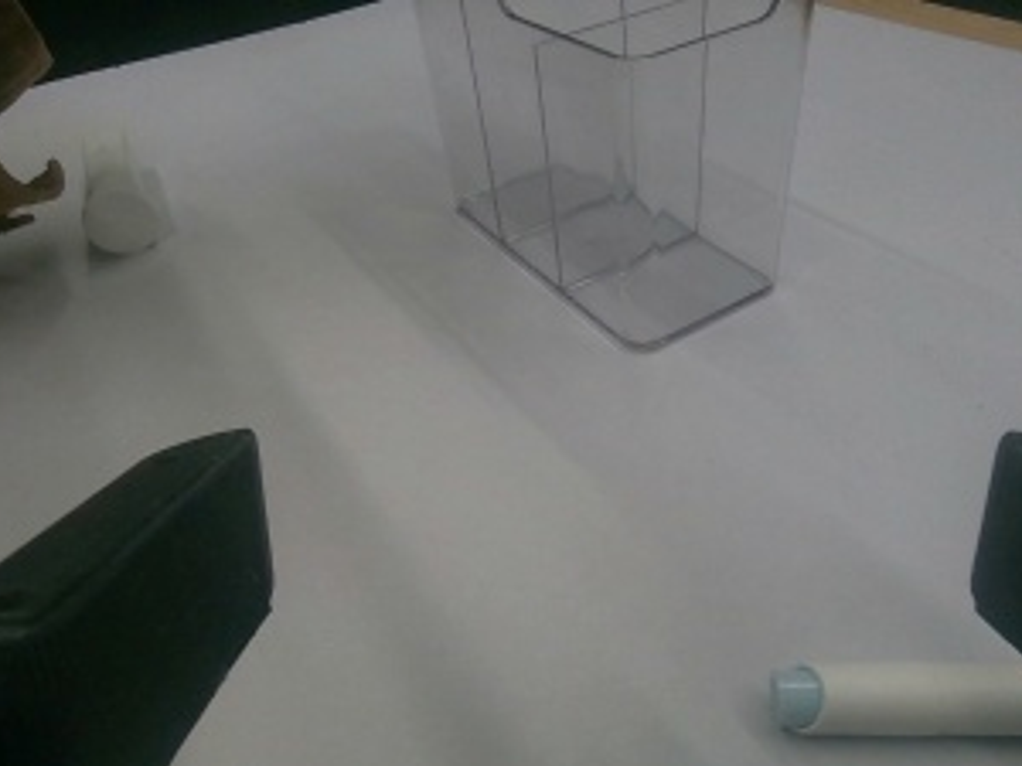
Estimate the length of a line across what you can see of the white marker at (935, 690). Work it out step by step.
Actual span ≈ 1.2 cm
Edge pixels: (935, 665), (935, 733)
Span in pixels = 733 − 665 = 68 px
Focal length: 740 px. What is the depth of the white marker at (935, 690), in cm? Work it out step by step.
Depth = focal length × actual span ÷ span in pixels = 740 × 1.2 ÷ 68 = 13.1 cm
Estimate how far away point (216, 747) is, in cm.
15.0
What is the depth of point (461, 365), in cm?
23.1
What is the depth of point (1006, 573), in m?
0.086
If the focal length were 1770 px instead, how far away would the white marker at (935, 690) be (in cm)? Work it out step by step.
Depth = focal length × actual span ÷ span in pixels = 1770 × 1.2 ÷ 68 = 31.2 cm
